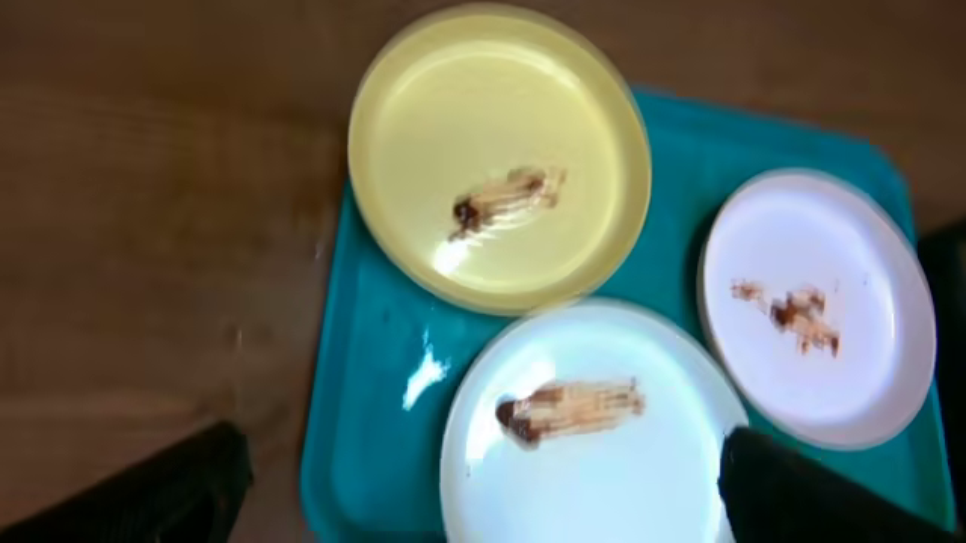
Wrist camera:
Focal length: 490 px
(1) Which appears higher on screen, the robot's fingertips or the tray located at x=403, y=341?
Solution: the tray located at x=403, y=341
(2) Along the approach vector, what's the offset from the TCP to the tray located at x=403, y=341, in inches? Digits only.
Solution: 6.4
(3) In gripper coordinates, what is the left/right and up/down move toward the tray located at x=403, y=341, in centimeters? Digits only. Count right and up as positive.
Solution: (-4.6, -8.6)
